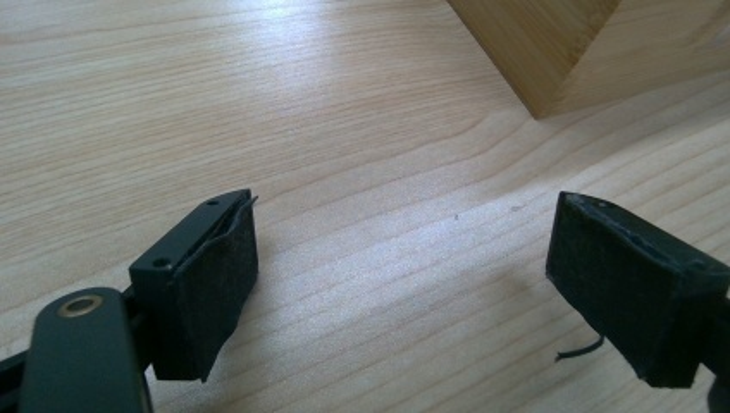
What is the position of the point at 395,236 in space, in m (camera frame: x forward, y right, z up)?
(0.111, 0.009, -0.009)

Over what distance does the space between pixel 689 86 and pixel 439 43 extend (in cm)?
10.2

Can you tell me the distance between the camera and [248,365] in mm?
93

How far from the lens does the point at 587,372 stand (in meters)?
0.097

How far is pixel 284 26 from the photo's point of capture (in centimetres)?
14.9

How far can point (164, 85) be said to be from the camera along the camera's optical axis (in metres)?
0.131

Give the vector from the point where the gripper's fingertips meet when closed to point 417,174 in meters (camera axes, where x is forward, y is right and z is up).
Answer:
(0.008, 0.007, 0.018)

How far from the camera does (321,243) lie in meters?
0.109

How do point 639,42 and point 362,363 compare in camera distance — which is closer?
point 362,363

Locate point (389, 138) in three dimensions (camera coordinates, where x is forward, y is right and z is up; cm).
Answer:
(12.8, 0.8, 2.3)

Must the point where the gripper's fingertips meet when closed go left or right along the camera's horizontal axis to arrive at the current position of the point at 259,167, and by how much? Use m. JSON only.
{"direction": "left", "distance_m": 0.043}

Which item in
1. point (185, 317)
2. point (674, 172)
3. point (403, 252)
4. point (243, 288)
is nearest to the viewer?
point (185, 317)

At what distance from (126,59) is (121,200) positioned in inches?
2.33

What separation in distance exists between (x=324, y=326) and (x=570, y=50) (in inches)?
4.35

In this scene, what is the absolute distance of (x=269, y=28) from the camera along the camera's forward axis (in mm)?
148

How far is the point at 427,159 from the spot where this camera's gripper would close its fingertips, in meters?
0.028

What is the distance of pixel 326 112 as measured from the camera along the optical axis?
0.429 ft

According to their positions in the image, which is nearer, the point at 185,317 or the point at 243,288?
the point at 185,317

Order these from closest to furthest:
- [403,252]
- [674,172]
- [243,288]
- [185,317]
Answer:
[185,317], [243,288], [403,252], [674,172]

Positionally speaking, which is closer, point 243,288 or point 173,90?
point 243,288

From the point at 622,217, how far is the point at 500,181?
0.158ft

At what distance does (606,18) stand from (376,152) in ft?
0.246

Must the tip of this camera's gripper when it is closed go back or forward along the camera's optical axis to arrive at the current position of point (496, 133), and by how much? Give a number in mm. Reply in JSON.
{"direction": "forward", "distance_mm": 19}

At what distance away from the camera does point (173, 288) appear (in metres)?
0.059

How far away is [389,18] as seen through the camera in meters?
0.156

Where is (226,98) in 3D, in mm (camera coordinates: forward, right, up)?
(130, -49, 38)

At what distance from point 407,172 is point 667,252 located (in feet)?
0.236
